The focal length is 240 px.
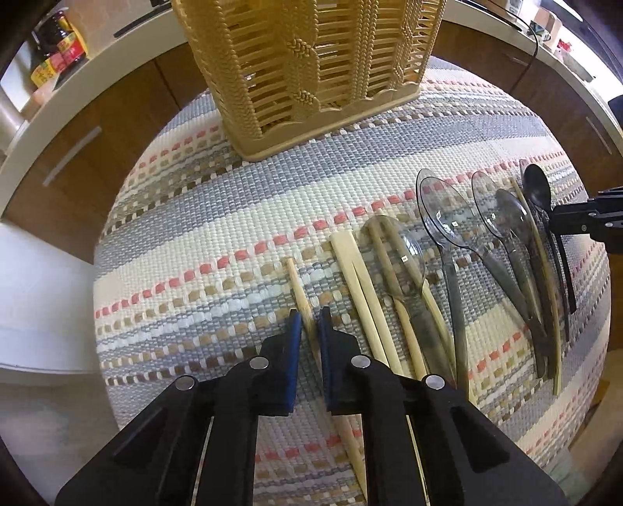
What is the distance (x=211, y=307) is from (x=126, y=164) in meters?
0.310

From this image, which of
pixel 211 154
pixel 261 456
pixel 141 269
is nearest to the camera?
pixel 261 456

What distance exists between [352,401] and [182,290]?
12.4cm

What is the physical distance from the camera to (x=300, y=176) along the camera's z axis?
15.7cm

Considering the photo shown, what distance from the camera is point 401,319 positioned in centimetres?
12.8

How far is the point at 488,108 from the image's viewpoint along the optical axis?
179 mm

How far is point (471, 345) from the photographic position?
0.121m

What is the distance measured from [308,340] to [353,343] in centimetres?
4.2

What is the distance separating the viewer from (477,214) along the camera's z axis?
14.4 centimetres

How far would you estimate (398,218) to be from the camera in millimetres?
146

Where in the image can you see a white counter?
[70, 101]

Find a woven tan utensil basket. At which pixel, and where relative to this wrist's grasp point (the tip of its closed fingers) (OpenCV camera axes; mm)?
(308, 58), offset (-2, -147, -30)

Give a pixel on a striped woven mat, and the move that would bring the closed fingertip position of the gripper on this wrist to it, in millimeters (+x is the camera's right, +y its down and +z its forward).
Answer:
(218,218), offset (-63, -61, 21)

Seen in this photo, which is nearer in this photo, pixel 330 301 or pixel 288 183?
pixel 330 301

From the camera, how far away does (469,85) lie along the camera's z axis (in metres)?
0.192

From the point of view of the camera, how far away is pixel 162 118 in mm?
236

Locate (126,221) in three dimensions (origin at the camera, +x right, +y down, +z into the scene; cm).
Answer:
(-15.6, -3.1, 15.6)

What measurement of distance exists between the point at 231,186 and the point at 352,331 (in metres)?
0.125

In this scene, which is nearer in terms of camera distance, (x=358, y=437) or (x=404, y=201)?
(x=358, y=437)

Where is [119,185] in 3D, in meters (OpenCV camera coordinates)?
(-0.319, -0.120, 0.288)
